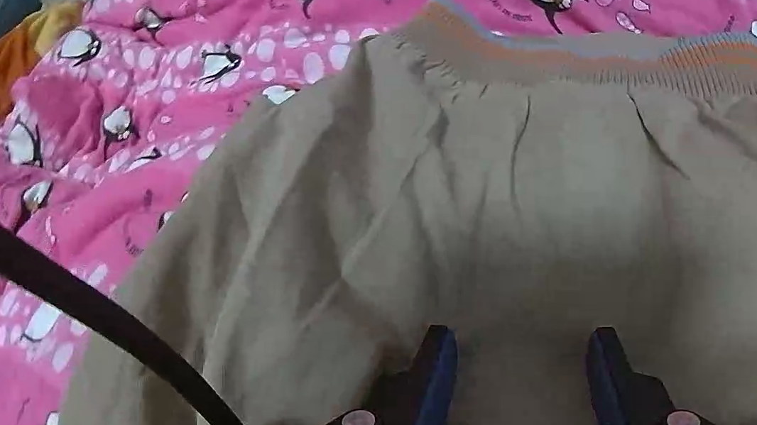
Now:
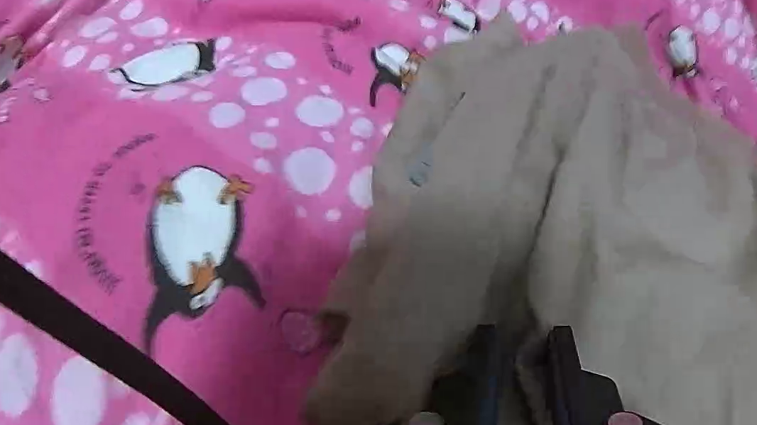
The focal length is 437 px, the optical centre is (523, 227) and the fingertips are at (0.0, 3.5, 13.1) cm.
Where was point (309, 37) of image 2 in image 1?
[114, 236]
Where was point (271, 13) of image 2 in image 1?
[93, 228]
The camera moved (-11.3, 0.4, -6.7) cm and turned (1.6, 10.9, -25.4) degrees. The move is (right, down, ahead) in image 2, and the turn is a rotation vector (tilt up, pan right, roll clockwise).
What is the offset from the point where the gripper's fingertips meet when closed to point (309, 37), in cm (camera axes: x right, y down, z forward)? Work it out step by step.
In image 1: (114, 236)
Lens distortion: too large to triangulate
Depth by eye ≈ 17.8 cm
Right of the camera ≈ -10.3 cm
Down from the camera ≈ -9.1 cm
Offset = (right, down, depth) - fingertips = (-10.3, -9.1, 17.8) - (0.0, 3.5, 13.1) = (-10.3, -12.6, 4.7) cm
Would the fingertips close on that exact spot? no
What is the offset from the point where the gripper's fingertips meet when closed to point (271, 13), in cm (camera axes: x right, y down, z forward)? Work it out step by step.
In image 1: (93, 228)
Lens distortion: too large to triangulate
Depth by eye ≈ 17.7 cm
Right of the camera ≈ -12.9 cm
Down from the camera ≈ -11.0 cm
Offset = (right, down, depth) - fingertips = (-12.9, -11.0, 17.7) - (0.0, 3.5, 13.1) = (-12.9, -14.5, 4.6) cm
Would the fingertips close on that exact spot? no
